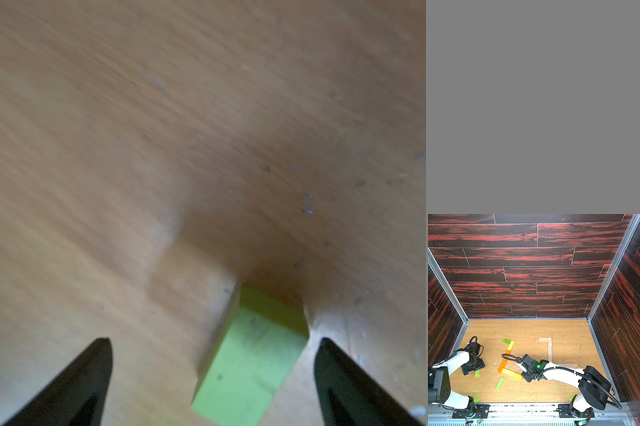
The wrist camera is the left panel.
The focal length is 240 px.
Operator: Tell me how far the end effector's fingertips are from the short green block located at [253, 361]. Report lengths in centimetres. Number only.
Robot: 2.0
